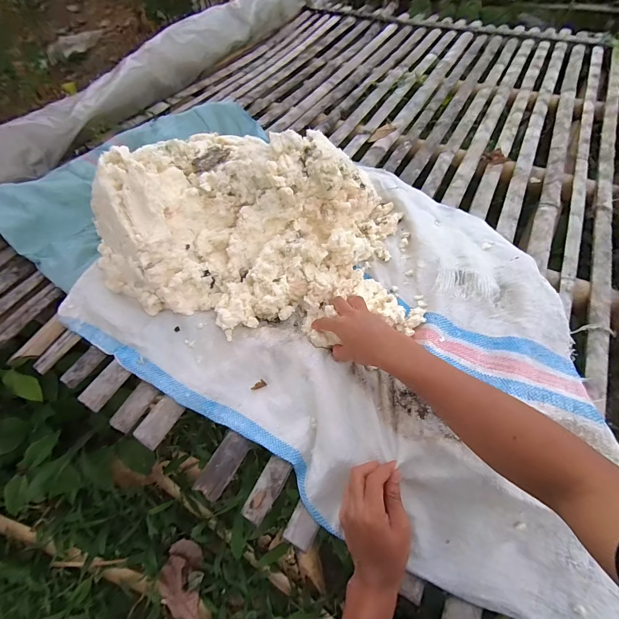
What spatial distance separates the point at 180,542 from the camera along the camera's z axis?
113.5 cm

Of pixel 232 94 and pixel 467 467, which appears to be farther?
pixel 232 94

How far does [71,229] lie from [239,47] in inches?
40.02

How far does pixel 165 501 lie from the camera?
1213 mm

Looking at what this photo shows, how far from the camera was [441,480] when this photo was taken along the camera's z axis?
0.439 meters

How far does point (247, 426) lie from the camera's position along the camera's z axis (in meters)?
0.528

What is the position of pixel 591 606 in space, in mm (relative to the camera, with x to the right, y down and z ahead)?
(313, 330, 376)

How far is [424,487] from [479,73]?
130.8cm

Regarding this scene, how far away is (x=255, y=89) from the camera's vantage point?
1.180m

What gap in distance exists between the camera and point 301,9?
1477mm

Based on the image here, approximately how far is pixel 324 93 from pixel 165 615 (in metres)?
1.735

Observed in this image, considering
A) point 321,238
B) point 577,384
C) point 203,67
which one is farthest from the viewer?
point 203,67

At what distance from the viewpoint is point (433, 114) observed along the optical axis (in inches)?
39.99

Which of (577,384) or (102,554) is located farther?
(102,554)

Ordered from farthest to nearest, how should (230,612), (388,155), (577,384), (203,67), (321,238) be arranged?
(203,67)
(230,612)
(388,155)
(321,238)
(577,384)

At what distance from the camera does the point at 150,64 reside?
40.87 inches

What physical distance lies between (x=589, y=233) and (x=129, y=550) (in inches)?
62.00

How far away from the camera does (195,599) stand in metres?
1.054

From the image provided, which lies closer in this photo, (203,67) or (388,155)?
(388,155)

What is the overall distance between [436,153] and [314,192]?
0.463 m

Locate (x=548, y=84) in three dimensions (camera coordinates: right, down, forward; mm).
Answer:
(747, -704, 1058)

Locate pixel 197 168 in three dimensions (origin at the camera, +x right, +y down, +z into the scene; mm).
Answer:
(-215, -272, 651)

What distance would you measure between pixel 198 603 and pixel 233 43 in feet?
6.312
